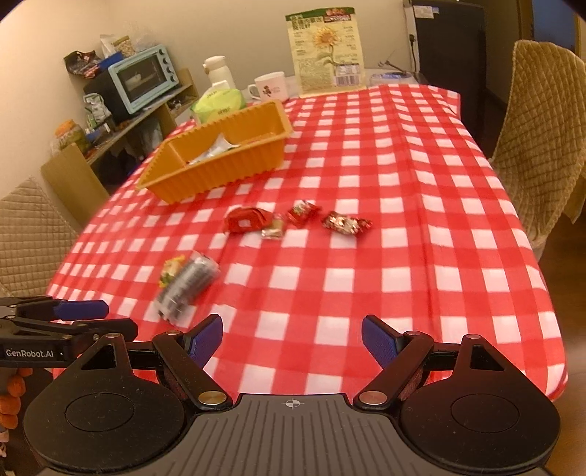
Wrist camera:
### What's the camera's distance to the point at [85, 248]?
approx. 448 mm

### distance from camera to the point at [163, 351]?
approx. 77 mm

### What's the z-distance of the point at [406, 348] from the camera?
approx. 81 mm

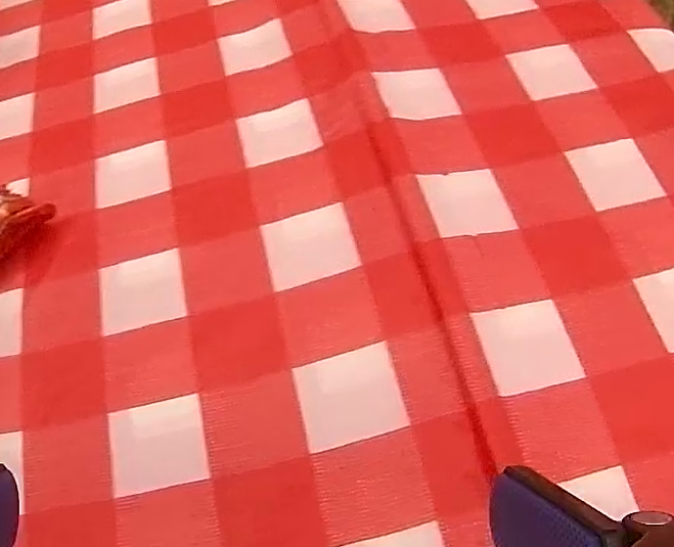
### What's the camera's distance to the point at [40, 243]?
approx. 261 mm

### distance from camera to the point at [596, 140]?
approx. 262 mm

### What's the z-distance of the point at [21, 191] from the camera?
approx. 278 mm

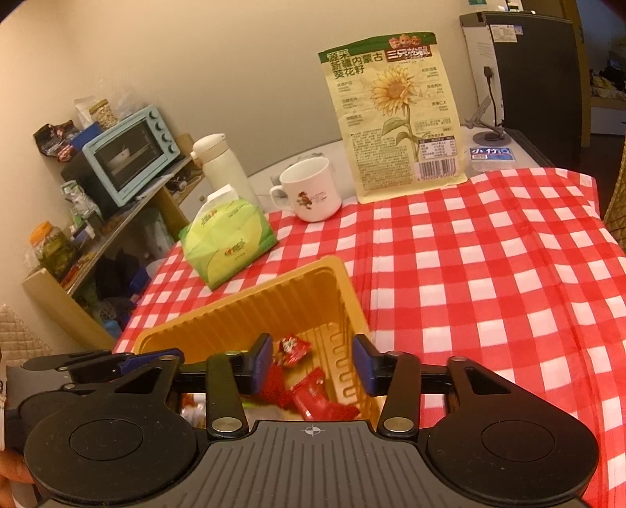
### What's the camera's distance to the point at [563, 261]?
approx. 247 mm

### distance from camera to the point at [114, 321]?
approx. 861 mm

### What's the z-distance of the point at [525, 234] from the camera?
approx. 296 mm

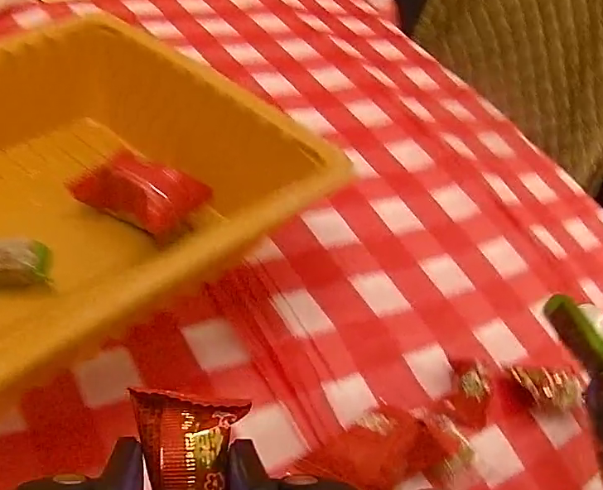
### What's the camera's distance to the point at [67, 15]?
approx. 515 mm

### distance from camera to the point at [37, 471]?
approx. 221 mm

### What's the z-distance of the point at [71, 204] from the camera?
approx. 335 mm

